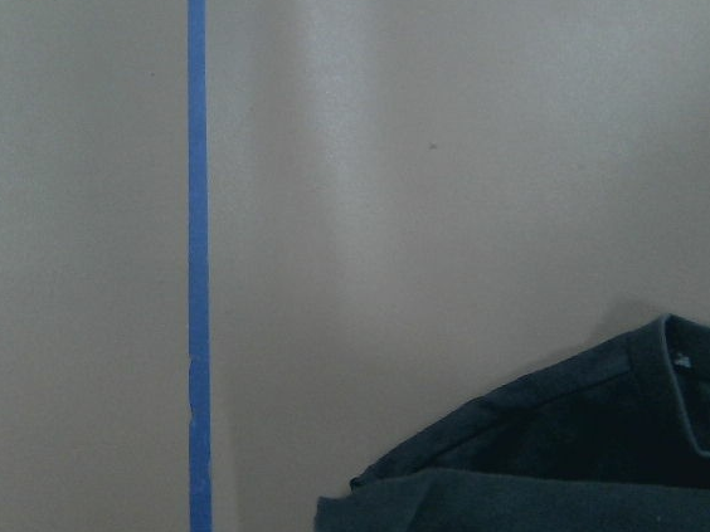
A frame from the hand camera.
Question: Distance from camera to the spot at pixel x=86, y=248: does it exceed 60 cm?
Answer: Nope.

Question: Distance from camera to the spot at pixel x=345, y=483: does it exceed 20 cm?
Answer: Yep.

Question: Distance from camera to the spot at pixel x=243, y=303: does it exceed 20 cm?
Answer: Yep.

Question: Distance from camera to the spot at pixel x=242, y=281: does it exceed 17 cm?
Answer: Yep.

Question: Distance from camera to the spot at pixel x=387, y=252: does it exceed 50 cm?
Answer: Nope.

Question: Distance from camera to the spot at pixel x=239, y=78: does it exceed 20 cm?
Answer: Yep.

